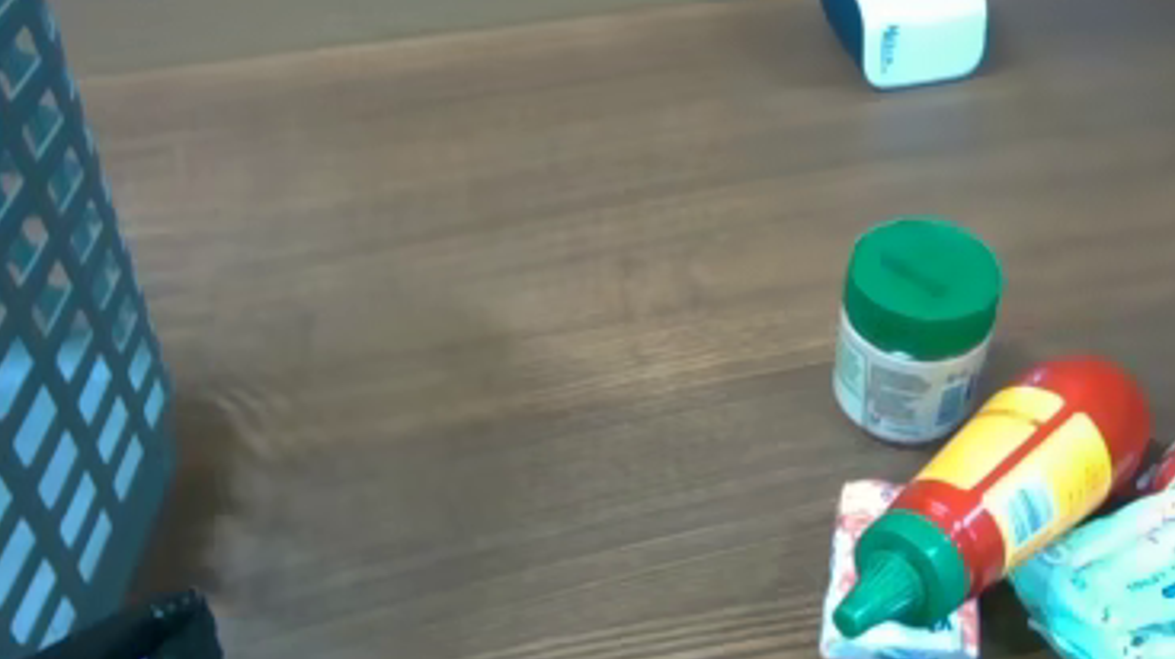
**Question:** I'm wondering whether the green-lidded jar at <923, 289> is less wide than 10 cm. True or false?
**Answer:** true

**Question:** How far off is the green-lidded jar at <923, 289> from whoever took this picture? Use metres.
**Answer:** 0.438 m

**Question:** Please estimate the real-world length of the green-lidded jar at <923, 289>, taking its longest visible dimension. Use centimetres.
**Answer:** 10.2 cm

